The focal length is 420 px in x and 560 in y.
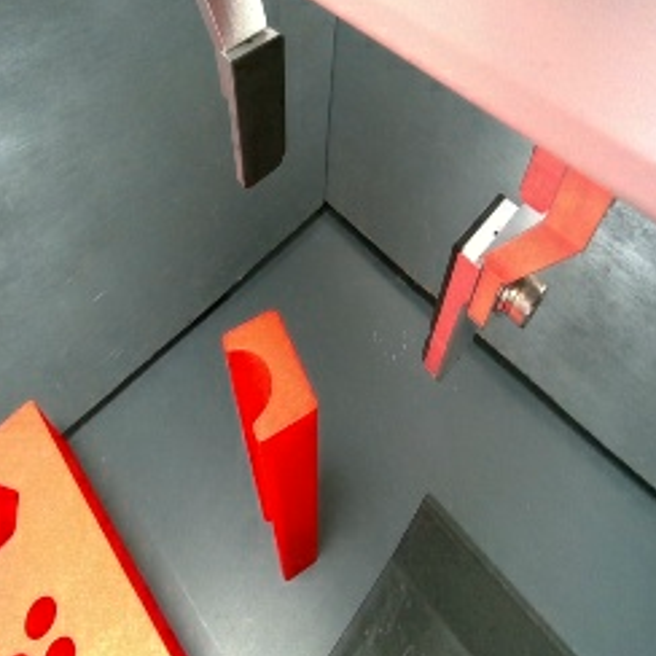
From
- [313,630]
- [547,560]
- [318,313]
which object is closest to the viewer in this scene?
[313,630]

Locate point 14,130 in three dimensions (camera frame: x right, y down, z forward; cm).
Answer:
(-20.9, -9.9, 27.2)

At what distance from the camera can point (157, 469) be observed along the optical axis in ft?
0.959

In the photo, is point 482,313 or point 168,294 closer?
point 482,313

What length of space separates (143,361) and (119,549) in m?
0.115

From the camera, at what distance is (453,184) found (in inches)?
13.68

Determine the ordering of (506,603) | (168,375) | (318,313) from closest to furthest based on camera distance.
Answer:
(506,603)
(168,375)
(318,313)

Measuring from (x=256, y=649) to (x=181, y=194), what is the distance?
251 mm

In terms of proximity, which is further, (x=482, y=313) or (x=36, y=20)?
(x=36, y=20)

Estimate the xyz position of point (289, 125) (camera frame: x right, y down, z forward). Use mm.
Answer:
(-36, -139, 383)

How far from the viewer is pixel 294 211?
1.282 feet

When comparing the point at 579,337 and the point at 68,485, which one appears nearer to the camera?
the point at 68,485

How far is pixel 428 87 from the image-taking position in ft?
1.172

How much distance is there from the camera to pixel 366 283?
37.4 centimetres

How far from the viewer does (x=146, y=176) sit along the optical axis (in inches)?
12.52

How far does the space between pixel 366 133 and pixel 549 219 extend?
316 mm

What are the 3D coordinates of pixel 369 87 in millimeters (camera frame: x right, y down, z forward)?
(38, -166, 387)

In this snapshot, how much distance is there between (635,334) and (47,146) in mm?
403

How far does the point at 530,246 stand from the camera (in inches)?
3.97

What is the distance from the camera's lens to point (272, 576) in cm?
26.2

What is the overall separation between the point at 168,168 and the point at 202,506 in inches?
7.68

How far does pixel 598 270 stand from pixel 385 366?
0.152m

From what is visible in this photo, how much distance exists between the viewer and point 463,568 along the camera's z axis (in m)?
0.239
